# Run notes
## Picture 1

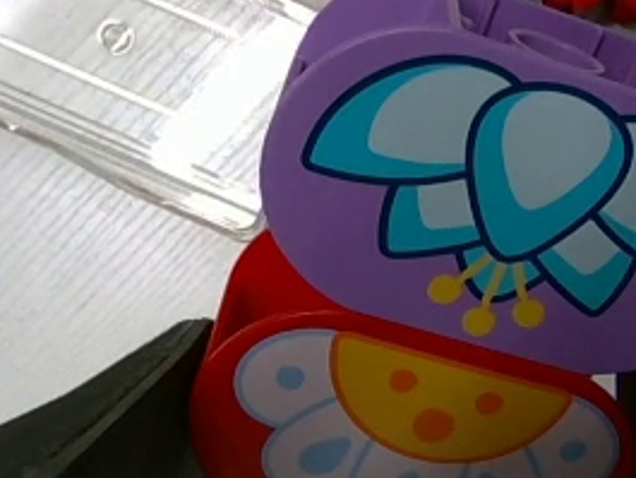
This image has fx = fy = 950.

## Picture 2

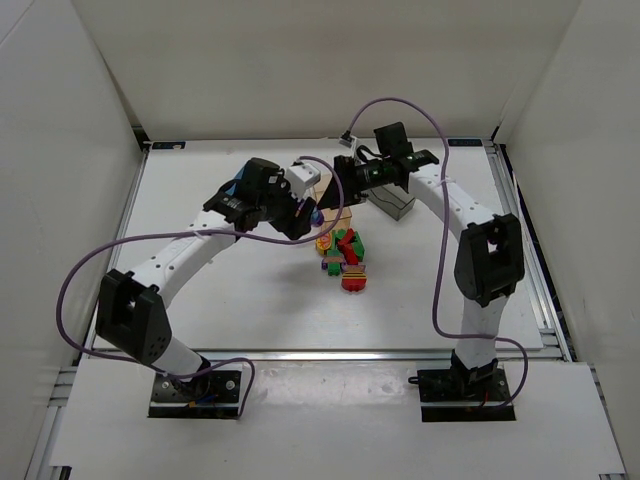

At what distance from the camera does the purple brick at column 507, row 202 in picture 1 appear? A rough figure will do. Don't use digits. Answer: four inches
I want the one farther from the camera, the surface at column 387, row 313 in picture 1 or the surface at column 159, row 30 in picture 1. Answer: the surface at column 159, row 30 in picture 1
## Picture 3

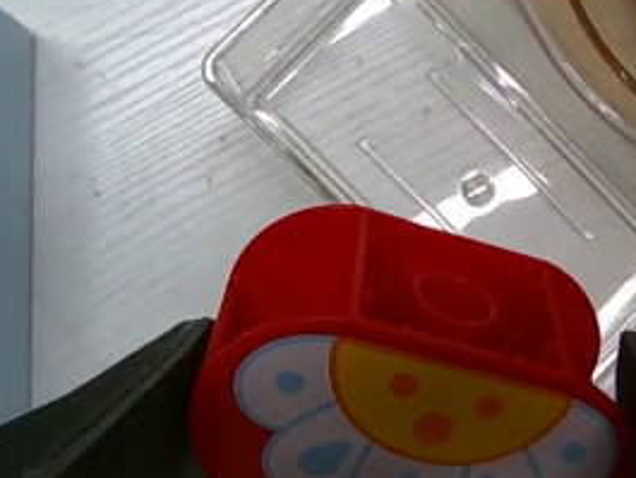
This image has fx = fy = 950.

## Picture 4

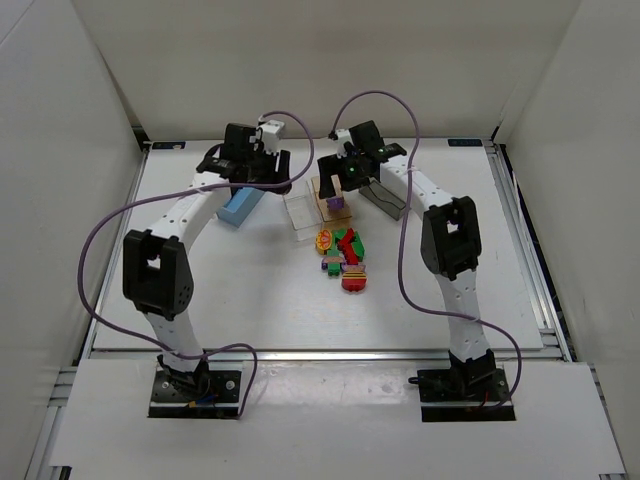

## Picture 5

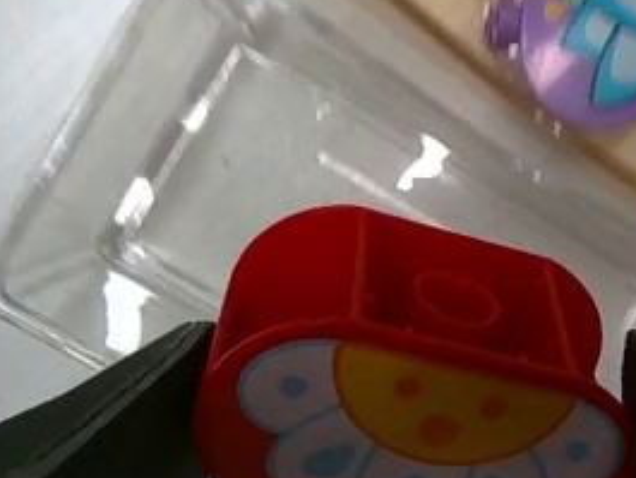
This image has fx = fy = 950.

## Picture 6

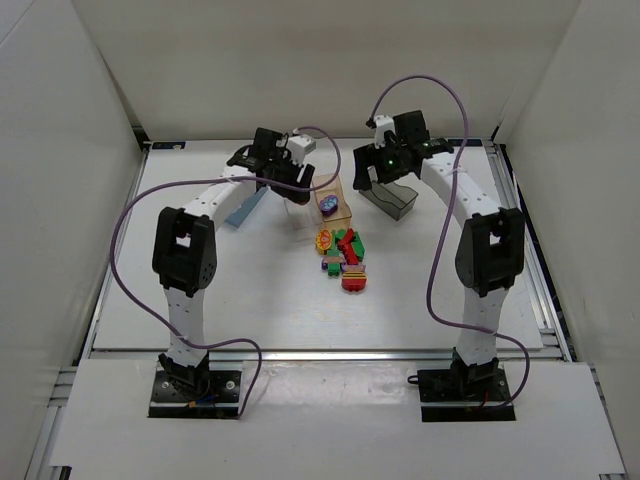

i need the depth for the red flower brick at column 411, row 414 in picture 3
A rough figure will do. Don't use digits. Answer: five inches
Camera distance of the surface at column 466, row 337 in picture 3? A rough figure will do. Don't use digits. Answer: five inches
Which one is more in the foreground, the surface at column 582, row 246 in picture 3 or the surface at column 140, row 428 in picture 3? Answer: the surface at column 140, row 428 in picture 3
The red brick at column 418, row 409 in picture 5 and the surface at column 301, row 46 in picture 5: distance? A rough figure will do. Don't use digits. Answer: six inches
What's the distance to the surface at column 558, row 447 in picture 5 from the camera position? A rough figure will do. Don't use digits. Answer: five inches
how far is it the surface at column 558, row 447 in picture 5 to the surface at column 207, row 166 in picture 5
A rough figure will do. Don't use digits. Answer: six inches
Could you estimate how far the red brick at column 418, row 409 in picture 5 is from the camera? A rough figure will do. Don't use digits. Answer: five inches
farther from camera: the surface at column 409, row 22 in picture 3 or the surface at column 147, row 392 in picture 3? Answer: the surface at column 409, row 22 in picture 3
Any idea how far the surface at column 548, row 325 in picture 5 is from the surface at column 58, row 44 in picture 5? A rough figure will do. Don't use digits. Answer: six inches
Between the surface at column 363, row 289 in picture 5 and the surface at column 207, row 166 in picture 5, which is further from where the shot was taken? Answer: the surface at column 207, row 166 in picture 5
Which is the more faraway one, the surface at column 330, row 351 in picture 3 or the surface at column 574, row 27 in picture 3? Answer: the surface at column 574, row 27 in picture 3
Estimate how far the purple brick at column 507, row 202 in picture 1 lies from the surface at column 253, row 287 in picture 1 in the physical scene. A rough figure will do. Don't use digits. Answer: two inches
